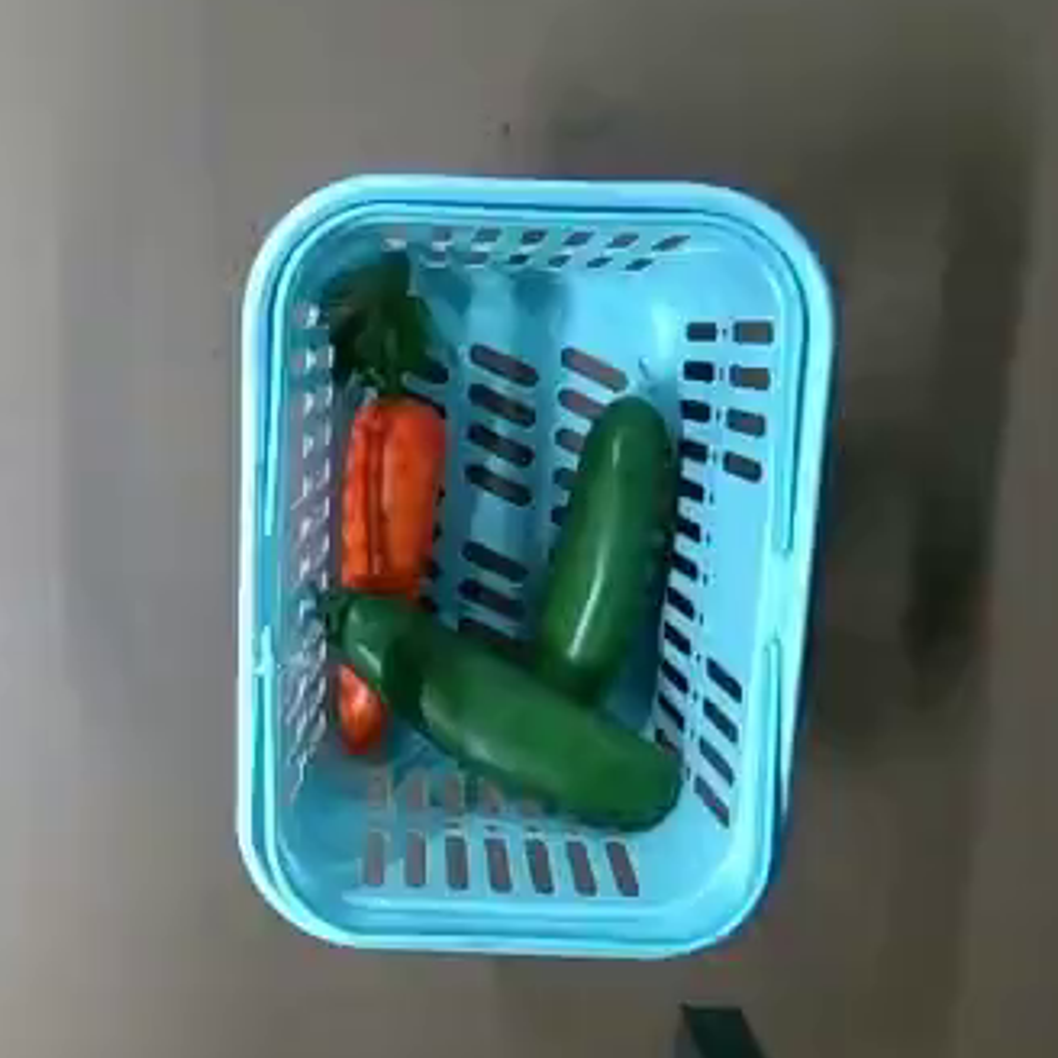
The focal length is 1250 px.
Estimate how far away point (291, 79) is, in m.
0.545
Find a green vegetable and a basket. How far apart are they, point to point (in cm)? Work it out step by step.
Green vegetable: at (543, 743), depth ≈ 52.3 cm
Basket: at (578, 291), depth ≈ 56.0 cm
Gap in the image plane ≈ 19.9 cm
Depth gap = 56.0 − 52.3 = 3.7 cm
Straight-line distance = √(gap in the image plane² + depth gap²) = √(19.9² + 3.7²) = 20.2 cm
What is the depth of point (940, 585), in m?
0.586
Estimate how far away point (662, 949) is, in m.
0.445
